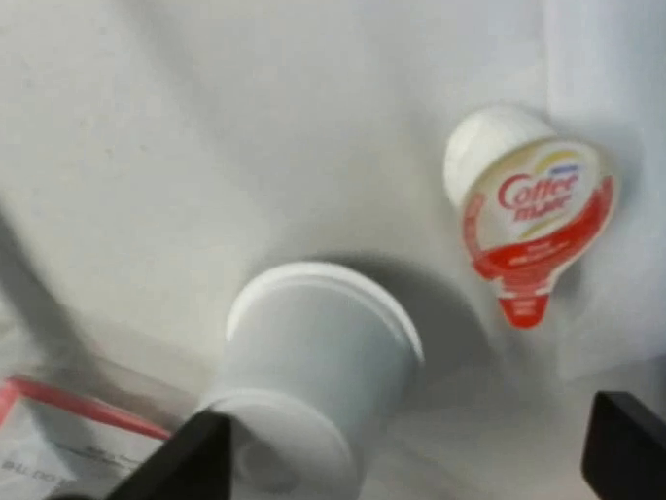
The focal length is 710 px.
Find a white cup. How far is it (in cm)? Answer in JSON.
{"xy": [317, 349], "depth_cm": 15.6}
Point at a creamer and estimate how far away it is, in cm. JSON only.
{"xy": [531, 213], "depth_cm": 15.2}
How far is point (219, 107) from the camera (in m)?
0.152
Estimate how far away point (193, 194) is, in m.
0.162
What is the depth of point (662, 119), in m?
0.176
